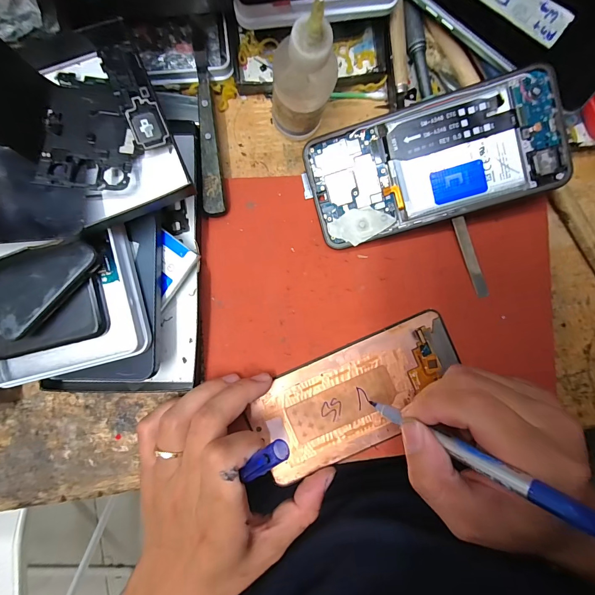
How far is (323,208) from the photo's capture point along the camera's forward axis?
229mm

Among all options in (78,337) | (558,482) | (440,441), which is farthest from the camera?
(78,337)

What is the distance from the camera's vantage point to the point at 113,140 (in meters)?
0.18

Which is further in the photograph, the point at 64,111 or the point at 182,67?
the point at 182,67

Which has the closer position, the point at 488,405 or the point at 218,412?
the point at 488,405

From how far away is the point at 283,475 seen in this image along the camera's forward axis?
23.1cm

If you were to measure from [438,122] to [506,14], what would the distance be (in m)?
0.08

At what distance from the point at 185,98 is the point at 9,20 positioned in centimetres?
9.6

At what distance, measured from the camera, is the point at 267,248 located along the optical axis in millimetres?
233

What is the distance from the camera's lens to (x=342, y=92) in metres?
0.24

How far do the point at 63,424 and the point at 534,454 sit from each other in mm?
289

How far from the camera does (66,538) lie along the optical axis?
0.88m

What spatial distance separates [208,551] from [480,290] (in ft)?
0.79

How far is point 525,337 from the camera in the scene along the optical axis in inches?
9.39

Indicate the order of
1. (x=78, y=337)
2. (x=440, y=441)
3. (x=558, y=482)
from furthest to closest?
(x=78, y=337) > (x=440, y=441) > (x=558, y=482)

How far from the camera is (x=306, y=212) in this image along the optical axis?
23.3cm

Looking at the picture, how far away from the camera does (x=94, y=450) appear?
232 mm

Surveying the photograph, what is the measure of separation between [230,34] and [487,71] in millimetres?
174

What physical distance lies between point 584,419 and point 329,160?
27.0cm

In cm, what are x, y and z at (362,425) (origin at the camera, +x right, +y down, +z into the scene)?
(4.7, 9.2, 23.5)

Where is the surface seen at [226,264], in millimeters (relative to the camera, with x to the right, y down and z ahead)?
(-50, -24, 232)

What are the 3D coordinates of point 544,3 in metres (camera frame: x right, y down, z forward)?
(0.155, -0.184, 0.204)

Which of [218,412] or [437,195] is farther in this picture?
[437,195]
